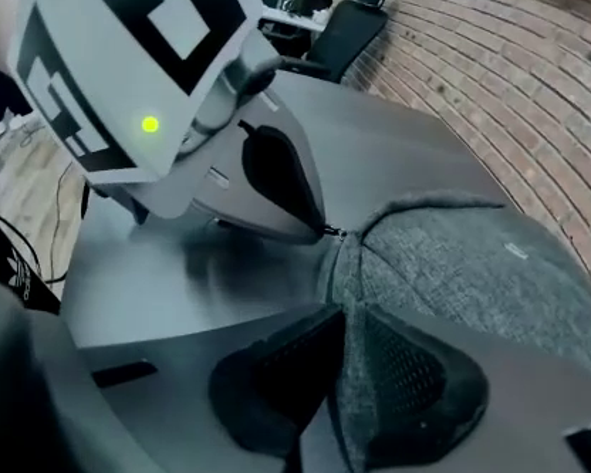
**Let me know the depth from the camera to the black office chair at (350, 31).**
Somewhere near 0.786 m.

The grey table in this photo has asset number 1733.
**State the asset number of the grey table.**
The grey table's asset number is 1733.

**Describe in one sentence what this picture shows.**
A wrist or gripper camera looks down at a grey fabric item lying on a smooth grey table, with gripper parts around it, a black-and-white patterned marker at the upper left, and a brick wall and a dark chair in the background.

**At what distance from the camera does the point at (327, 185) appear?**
Approximately 0.256 m.

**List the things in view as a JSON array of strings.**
["grey fabric item", "grey table", "gripper fingers with black pads", "black-and-white patterned marker", "brick wall", "dark chair", "wooden floor", "dark cables", "black item with a white Adidas logo"]

